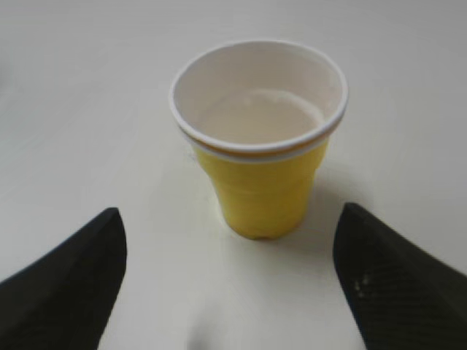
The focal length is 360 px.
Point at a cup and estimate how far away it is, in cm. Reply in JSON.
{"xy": [261, 180], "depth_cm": 13.2}
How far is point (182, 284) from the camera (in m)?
0.173
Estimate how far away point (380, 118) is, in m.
0.233
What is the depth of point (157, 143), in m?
0.238
